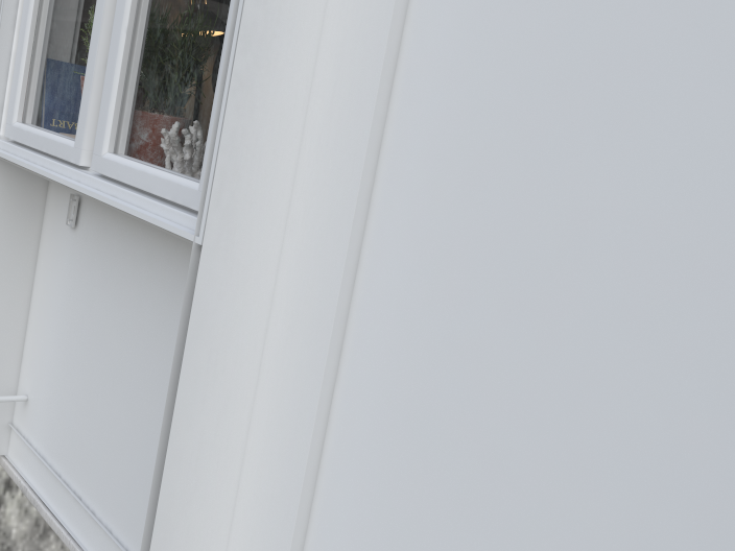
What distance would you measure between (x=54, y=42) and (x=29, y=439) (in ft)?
3.23

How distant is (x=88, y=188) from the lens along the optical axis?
1740 millimetres

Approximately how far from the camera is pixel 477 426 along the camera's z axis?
119cm

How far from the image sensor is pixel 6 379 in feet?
7.77

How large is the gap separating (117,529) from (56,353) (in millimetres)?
499

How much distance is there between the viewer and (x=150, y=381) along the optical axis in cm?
185

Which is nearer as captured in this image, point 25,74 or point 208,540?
point 208,540

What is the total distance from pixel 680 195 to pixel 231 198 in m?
0.68

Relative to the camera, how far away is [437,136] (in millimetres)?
1266

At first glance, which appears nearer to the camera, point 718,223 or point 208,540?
point 718,223

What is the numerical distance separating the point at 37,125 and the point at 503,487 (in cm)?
144

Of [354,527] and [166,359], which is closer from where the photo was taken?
[354,527]

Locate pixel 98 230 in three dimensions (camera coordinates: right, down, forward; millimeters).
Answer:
(-608, -102, 2070)

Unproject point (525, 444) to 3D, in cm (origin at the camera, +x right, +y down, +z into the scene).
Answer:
(19, 20, 113)

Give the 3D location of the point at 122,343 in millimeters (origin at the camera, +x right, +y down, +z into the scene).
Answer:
(-518, 144, 1950)

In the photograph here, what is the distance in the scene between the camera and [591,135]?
108 cm

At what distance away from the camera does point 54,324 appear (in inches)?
87.8

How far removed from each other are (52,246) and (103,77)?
603 millimetres

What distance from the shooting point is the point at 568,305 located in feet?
3.58

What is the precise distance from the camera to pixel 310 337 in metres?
1.42

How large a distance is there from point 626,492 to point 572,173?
363 mm

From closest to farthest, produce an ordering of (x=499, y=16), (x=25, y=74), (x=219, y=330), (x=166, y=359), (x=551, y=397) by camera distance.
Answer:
(x=551, y=397) → (x=499, y=16) → (x=219, y=330) → (x=166, y=359) → (x=25, y=74)

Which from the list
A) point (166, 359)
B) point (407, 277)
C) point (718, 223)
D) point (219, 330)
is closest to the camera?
point (718, 223)
